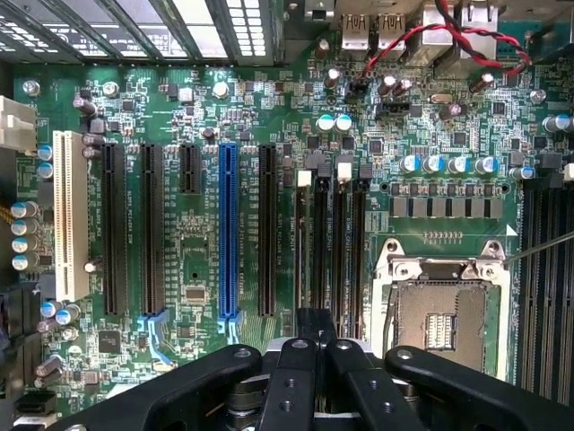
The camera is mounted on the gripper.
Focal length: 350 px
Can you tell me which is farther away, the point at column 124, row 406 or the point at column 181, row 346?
The point at column 181, row 346.
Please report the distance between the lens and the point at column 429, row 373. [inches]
3.7 inches.
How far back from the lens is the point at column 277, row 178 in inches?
7.5 inches.
